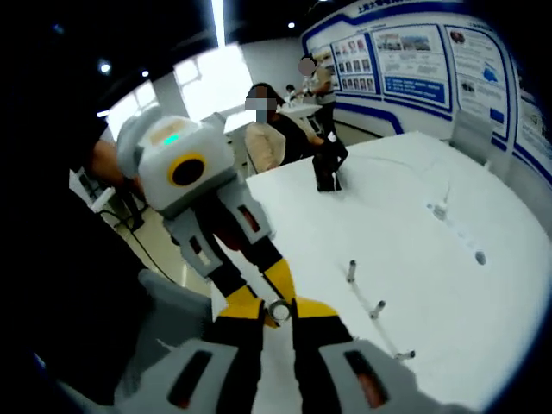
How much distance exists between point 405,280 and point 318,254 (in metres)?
0.190

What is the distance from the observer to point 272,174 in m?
0.687

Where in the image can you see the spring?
(278, 311)

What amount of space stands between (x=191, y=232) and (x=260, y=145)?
2.978 ft

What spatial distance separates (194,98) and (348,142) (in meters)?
3.511

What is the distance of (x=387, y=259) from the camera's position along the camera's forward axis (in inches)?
12.12

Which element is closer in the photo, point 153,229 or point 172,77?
point 153,229

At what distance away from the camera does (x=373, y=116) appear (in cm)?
237.8

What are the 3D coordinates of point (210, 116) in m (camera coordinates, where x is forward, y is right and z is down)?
(3.630, -1.607, -2.290)

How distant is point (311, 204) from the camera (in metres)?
0.493

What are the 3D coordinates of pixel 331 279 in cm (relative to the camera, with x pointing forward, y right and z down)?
(31.5, 9.9, 12.3)

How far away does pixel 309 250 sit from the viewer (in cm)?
38.0

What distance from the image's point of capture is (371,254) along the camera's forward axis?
1.077ft

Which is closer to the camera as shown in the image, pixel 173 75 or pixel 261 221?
pixel 261 221

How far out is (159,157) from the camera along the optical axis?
0.279ft

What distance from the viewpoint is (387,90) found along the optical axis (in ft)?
5.835

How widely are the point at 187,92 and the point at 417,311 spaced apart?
188.62 inches

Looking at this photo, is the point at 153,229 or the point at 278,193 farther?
the point at 153,229
